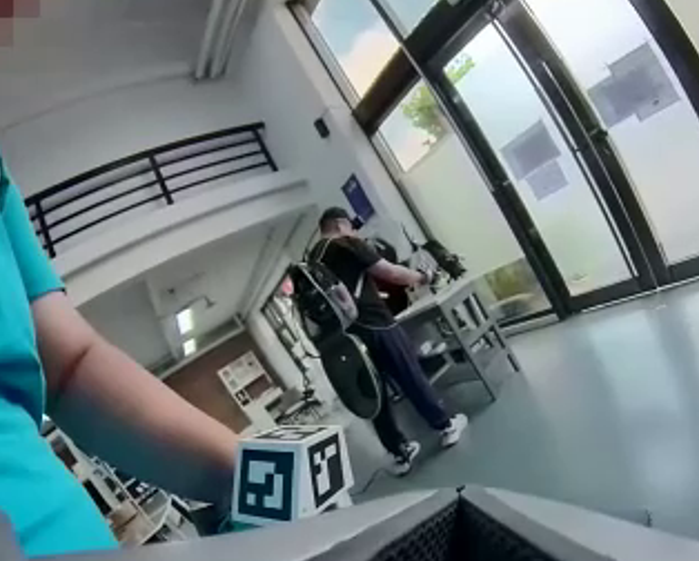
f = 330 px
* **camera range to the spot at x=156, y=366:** 6.14 metres
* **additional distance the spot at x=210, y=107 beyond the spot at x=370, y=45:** 1.09 metres
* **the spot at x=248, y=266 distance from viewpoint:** 5.36 metres
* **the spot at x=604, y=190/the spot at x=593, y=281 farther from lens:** the spot at x=593, y=281
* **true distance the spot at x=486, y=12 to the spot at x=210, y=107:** 3.28 metres
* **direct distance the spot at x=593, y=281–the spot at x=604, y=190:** 0.70 metres
